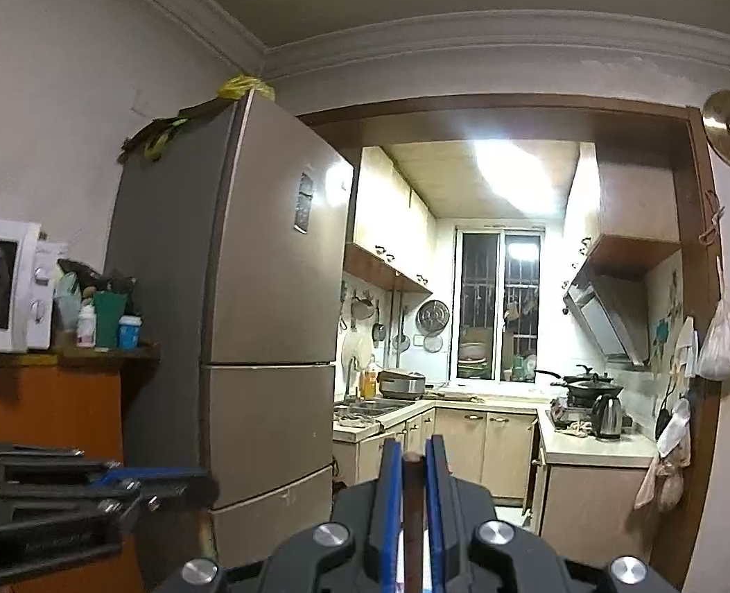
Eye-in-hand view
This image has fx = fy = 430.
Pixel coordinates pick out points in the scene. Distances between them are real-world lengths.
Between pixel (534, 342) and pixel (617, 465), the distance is 6.9 ft.
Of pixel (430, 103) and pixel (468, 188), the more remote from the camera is pixel (468, 188).
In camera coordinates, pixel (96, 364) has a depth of 2.8 ft.
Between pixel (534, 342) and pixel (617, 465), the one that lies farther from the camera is pixel (534, 342).
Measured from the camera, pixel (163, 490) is 0.5 ft away.
